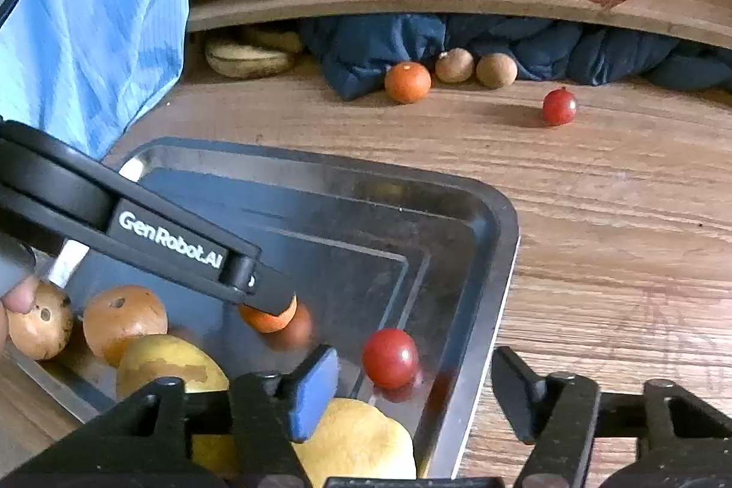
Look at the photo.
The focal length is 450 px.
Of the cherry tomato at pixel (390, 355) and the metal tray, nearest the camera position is the cherry tomato.
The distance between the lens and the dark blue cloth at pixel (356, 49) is 32cm.
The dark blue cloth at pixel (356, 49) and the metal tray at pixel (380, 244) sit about 17cm from each other.
